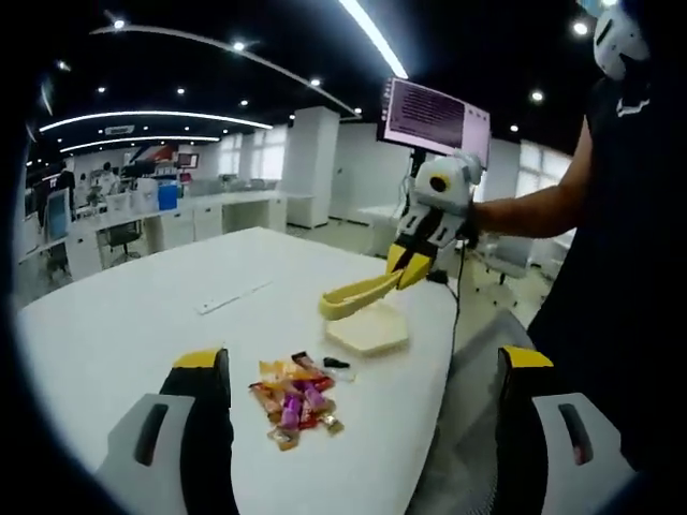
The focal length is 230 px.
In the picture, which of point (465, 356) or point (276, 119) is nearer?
point (465, 356)

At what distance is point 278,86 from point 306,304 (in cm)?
440.4

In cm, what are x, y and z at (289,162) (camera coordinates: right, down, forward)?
(-149.6, -190.8, 432.1)

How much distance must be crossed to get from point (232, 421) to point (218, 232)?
2.55m

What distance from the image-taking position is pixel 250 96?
3.44 m

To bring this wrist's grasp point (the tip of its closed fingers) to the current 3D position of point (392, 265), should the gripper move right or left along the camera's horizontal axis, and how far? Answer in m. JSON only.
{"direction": "right", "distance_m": 0.039}

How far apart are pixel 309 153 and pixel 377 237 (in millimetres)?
2557

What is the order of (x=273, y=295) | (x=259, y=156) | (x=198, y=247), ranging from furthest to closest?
(x=259, y=156) → (x=198, y=247) → (x=273, y=295)

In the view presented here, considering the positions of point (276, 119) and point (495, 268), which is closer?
point (495, 268)

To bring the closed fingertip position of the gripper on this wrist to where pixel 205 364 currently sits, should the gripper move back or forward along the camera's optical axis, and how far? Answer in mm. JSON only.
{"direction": "back", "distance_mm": 52}

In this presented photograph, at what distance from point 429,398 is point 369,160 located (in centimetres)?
498.7

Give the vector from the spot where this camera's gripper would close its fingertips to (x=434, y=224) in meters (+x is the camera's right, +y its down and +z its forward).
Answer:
(0.106, -0.091, 0.183)

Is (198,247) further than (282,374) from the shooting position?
Yes

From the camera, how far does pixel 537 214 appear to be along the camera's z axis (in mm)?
328

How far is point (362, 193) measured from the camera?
4.96 m

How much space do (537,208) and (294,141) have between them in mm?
4779

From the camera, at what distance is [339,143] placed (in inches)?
192.88

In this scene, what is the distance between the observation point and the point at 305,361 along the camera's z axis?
39.4cm

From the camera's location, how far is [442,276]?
85.5 centimetres

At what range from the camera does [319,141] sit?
4.01m

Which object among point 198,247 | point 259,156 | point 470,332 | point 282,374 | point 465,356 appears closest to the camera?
point 282,374

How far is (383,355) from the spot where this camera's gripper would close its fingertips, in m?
0.37

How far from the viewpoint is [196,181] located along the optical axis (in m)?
2.99

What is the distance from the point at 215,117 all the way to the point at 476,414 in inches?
250.09

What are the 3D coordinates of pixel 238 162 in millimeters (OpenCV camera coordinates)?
(-3563, -2663, 5559)

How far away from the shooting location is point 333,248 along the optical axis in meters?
1.11

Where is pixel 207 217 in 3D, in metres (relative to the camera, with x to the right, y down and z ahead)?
(-1.702, -0.405, 2.085)
